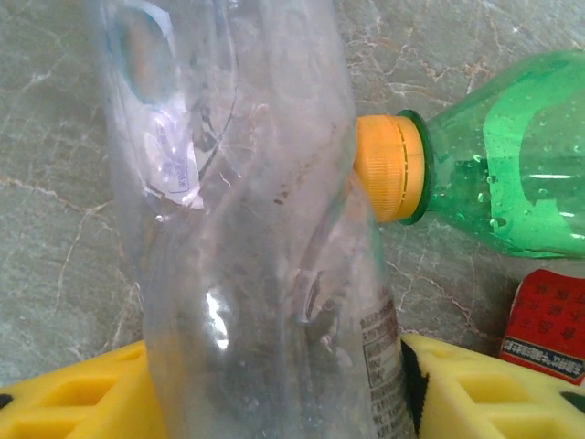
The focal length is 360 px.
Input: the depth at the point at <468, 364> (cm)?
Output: Somewhere near 7.2 cm.
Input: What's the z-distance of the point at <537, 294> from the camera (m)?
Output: Approximately 0.113 m.
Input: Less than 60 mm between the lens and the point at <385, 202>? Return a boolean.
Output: False
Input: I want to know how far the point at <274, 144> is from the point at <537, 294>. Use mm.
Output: It comes to 100 mm.
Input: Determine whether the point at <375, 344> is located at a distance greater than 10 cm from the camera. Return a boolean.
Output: False
